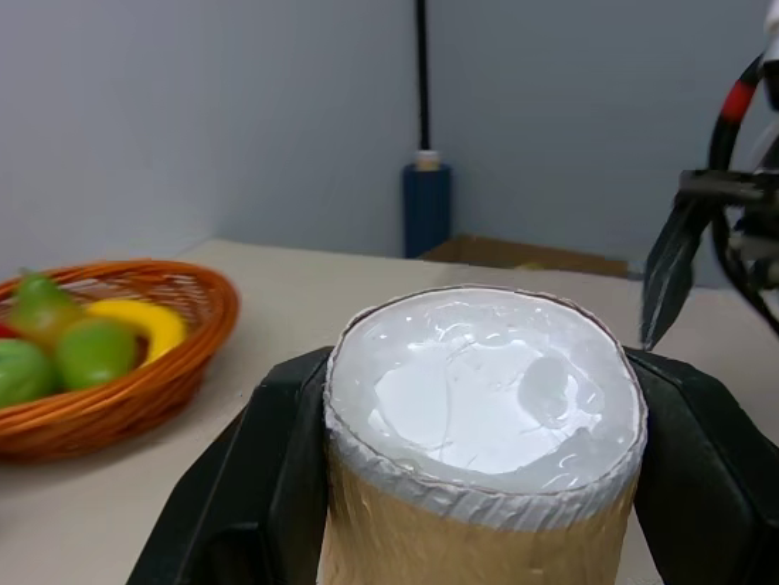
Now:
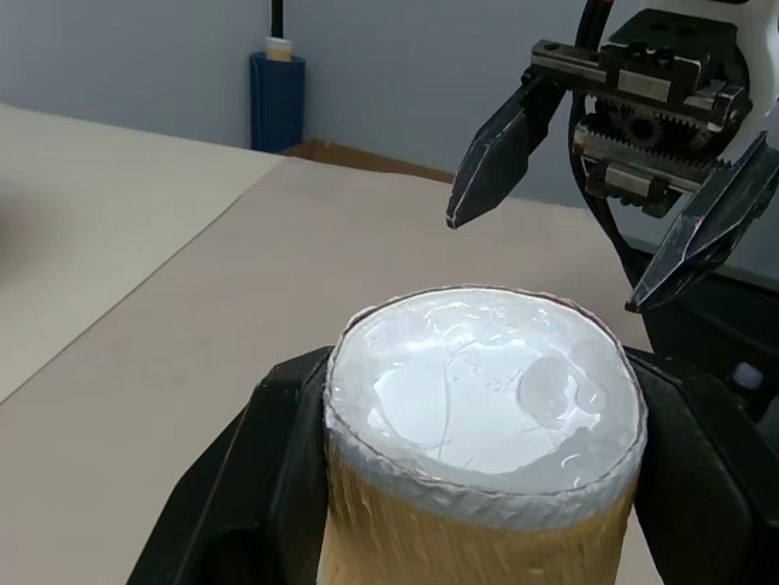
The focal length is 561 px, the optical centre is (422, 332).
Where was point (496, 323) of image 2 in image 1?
moved
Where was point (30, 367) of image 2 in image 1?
hidden
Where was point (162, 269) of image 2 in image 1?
hidden
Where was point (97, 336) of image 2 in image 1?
hidden
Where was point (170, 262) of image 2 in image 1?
hidden
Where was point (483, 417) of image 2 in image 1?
moved
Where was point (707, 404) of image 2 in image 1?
on the gripper
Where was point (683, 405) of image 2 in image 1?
on the gripper
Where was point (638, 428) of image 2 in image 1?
on the gripper
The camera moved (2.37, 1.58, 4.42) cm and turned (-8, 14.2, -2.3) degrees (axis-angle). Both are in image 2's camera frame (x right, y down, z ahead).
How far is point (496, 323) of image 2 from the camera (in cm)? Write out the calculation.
Same point in image 1: it moved, so can't triangulate
Depth by eye ≈ 8.9 cm
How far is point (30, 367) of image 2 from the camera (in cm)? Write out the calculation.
Same point in image 1: hidden, so can't triangulate
Depth by eye ≈ 30.6 cm
